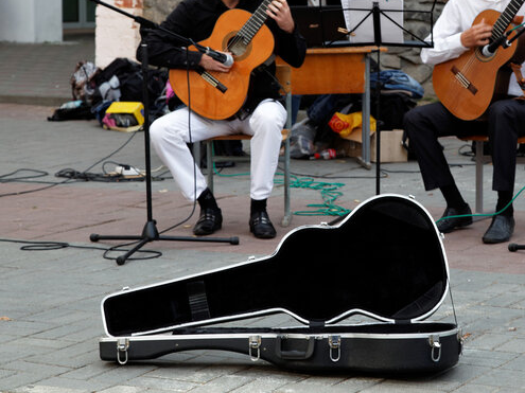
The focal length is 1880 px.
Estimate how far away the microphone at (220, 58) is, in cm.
959.9
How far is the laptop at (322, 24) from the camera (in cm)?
1222.7
